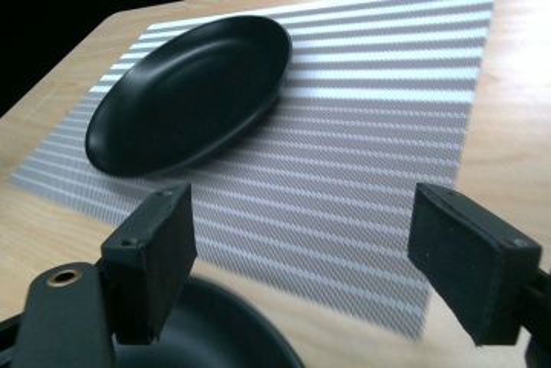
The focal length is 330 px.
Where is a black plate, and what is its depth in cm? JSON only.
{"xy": [189, 91], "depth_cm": 33.8}
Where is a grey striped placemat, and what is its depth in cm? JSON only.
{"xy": [365, 154], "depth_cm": 22.2}
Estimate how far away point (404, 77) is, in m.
0.248
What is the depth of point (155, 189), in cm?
28.3
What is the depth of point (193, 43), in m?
0.364
